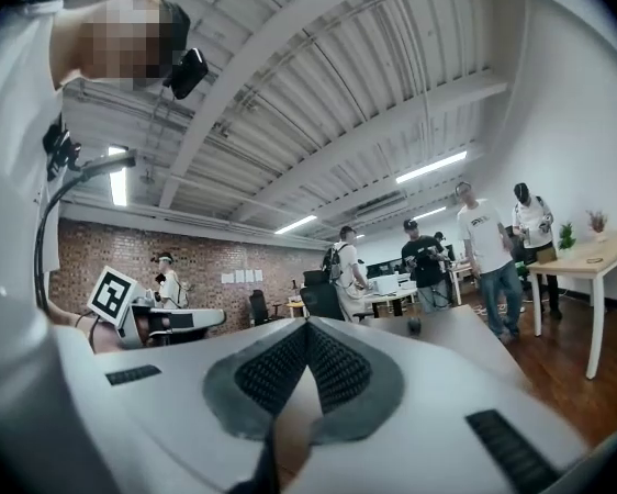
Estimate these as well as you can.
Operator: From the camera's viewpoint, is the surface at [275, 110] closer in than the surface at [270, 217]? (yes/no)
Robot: yes
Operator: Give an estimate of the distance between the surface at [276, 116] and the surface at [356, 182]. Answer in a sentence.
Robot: A straight line from the surface at [276, 116] to the surface at [356, 182] would be 7.4 feet long.
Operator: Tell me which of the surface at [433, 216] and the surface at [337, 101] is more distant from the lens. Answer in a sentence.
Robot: Comparing the surface at [337, 101] and the surface at [433, 216], the more distant object is the surface at [433, 216].
